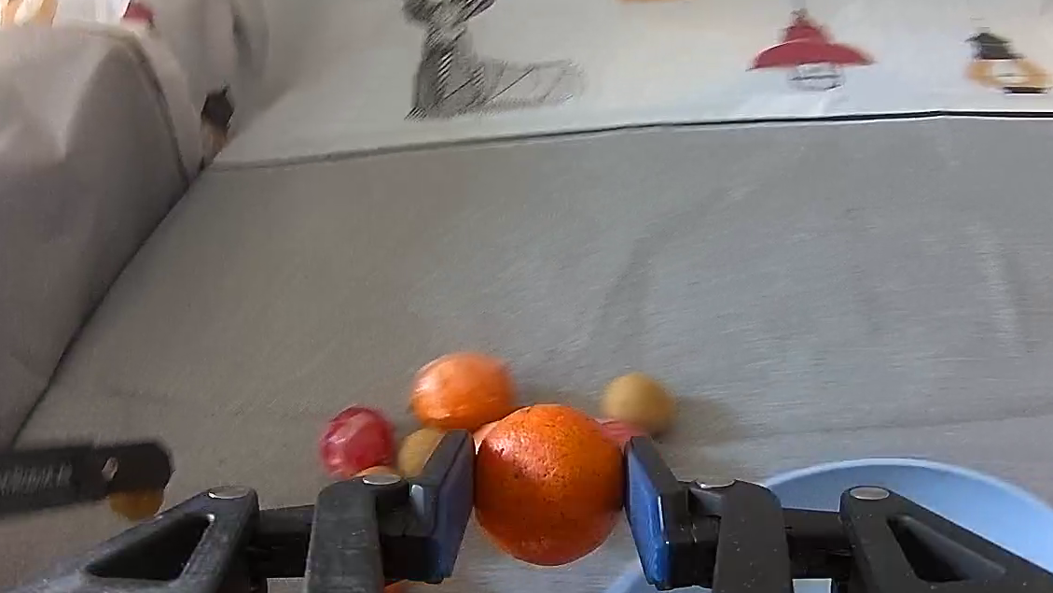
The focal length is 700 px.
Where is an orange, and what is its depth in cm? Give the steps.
Position in the image: (548, 474)
Edge pixels: (548, 404), (548, 565)
Span in the image = 565 - 404 = 161 px
Actual span ≈ 3.1 cm
Distance from the camera = focal length * actual span / span in the image = 700 * 3.1 / 161 = 13.5 cm
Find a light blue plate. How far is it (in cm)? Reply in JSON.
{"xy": [984, 504], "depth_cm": 19.7}
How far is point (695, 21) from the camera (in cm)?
45.3
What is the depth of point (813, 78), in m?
0.410
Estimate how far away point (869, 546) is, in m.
0.074
